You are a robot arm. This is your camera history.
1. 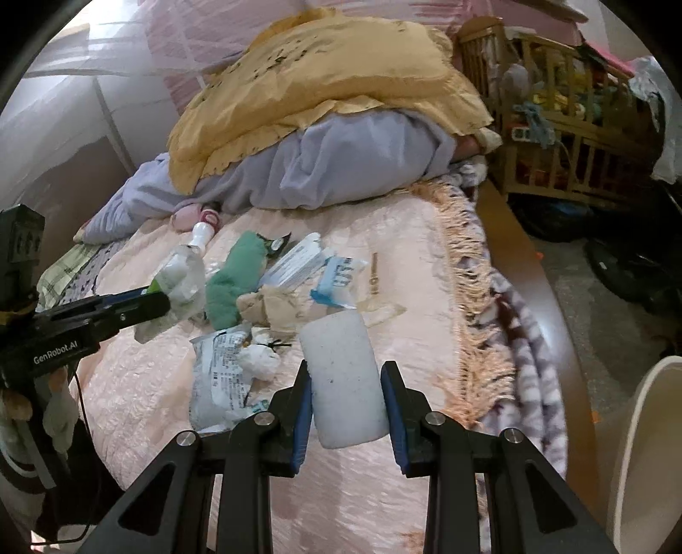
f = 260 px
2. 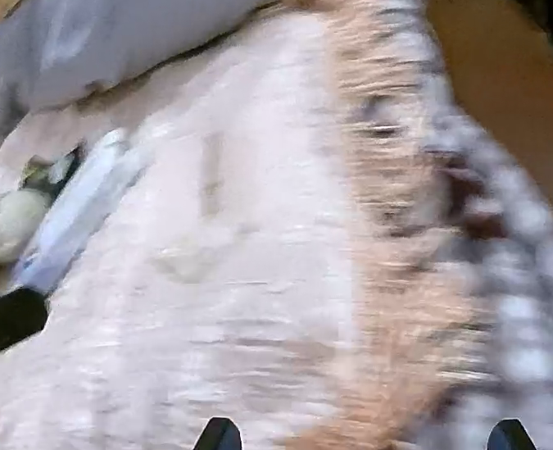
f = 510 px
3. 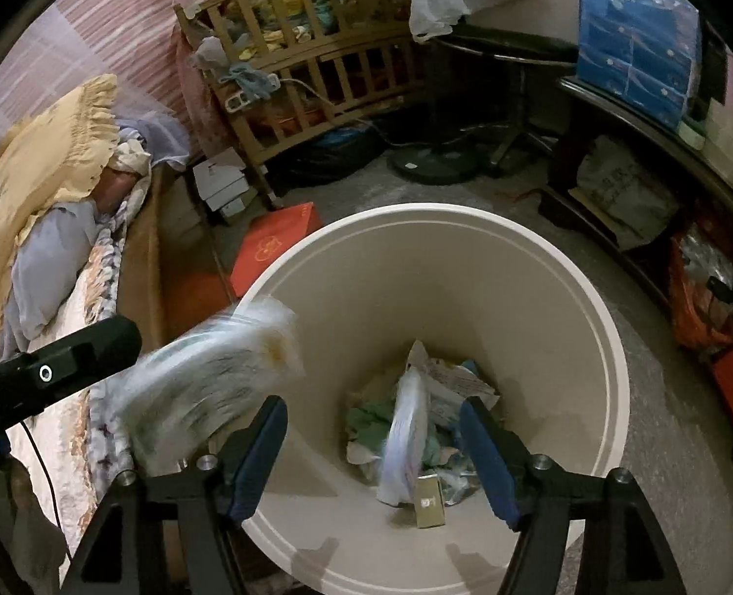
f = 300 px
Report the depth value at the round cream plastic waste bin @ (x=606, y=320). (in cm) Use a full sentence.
The picture puts the round cream plastic waste bin @ (x=606, y=320) at a depth of 14.1 cm.
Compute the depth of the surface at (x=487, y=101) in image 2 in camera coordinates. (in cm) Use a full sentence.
The camera is separated from the surface at (x=487, y=101) in image 2 by 23.9 cm.
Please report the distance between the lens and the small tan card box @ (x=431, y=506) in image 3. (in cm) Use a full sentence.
Seen from the camera, the small tan card box @ (x=431, y=506) in image 3 lies at a depth of 22.1 cm.
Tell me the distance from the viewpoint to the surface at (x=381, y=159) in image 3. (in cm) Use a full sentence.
From the lens, the surface at (x=381, y=159) in image 3 is about 109.2 cm away.
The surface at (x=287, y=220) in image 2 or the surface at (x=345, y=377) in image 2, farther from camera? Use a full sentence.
Comparing the surface at (x=345, y=377) in image 2 and the surface at (x=287, y=220) in image 2, the more distant object is the surface at (x=287, y=220) in image 2.
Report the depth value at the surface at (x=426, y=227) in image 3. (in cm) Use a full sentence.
The surface at (x=426, y=227) in image 3 has a depth from the camera of 22.5 cm.
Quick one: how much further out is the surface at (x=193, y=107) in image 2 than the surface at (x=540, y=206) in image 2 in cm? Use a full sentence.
The additional distance from the camera to the surface at (x=193, y=107) in image 2, beyond the surface at (x=540, y=206) in image 2, is 17.3 cm.
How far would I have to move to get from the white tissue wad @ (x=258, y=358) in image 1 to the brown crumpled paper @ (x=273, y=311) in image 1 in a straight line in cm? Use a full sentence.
The Euclidean distance from the white tissue wad @ (x=258, y=358) in image 1 to the brown crumpled paper @ (x=273, y=311) in image 1 measures 5.6 cm.
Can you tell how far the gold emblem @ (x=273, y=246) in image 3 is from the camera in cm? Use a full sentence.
The gold emblem @ (x=273, y=246) in image 3 appears at a camera distance of 76.3 cm.
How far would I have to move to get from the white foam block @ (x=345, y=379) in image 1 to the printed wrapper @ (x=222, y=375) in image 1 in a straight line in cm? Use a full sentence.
The vector from the white foam block @ (x=345, y=379) in image 1 to the printed wrapper @ (x=222, y=375) in image 1 has a length of 17.1 cm.
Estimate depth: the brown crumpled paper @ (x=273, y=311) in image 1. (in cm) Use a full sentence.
The camera is separated from the brown crumpled paper @ (x=273, y=311) in image 1 by 26.1 cm.
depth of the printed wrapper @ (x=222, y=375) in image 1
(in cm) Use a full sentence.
The printed wrapper @ (x=222, y=375) in image 1 lies at roughly 22.3 cm from the camera.
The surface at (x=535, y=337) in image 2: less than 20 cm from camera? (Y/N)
Y
